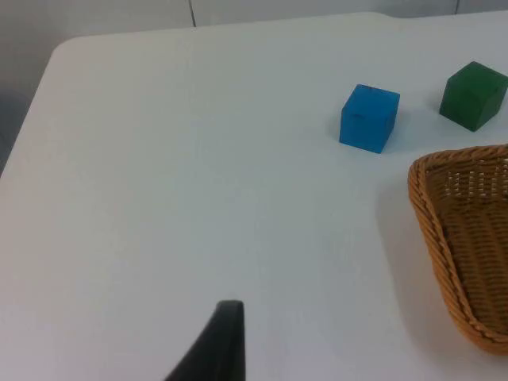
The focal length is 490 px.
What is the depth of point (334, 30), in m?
0.716
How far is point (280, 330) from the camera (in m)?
0.420
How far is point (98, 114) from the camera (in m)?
0.633
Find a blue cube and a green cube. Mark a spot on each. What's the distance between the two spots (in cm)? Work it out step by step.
Blue cube: pixel (369, 117), depth ≈ 51.7 cm
Green cube: pixel (472, 96), depth ≈ 53.0 cm
Offset in the image plane ≈ 11.6 cm
Depth offset = 53.0 − 51.7 = 1.3 cm
Total distance = √(offset in the image plane² + depth offset²) = √(11.6² + 1.3²) = 11.7 cm
